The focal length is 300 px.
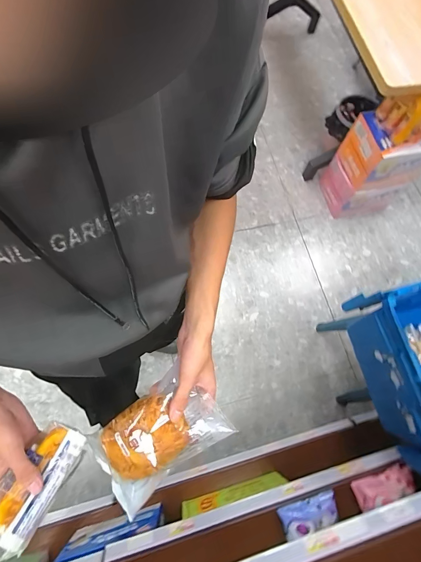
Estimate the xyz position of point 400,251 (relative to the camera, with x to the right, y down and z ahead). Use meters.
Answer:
(1.045, -0.162, 1.672)

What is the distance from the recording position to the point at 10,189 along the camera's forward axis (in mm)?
175

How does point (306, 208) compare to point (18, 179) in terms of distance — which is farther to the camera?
point (306, 208)

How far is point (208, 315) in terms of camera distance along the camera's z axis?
0.438 metres

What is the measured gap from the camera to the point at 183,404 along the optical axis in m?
0.413

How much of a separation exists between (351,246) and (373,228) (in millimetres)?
168

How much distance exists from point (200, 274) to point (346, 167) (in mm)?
1346

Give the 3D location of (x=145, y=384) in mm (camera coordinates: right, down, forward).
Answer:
(-280, 445, 1311)

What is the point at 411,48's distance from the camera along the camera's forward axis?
1.060 metres

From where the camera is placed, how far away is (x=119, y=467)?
0.421 meters

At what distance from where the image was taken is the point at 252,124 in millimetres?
344

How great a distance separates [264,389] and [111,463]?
1057mm

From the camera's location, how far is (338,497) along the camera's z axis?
0.840 metres

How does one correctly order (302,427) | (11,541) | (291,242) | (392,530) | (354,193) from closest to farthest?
(11,541) → (392,530) → (302,427) → (354,193) → (291,242)

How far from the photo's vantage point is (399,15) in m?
1.144

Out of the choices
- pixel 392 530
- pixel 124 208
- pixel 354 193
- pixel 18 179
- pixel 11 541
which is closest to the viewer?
pixel 18 179

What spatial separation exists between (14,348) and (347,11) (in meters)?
1.597

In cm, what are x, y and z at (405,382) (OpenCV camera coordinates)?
(47.3, 24.5, 73.7)

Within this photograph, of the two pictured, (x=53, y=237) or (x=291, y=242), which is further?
(x=291, y=242)

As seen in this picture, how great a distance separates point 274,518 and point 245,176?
2.852 feet

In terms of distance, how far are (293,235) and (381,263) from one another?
1.715ft

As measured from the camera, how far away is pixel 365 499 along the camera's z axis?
0.825 m

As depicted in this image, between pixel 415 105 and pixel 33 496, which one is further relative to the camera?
pixel 415 105
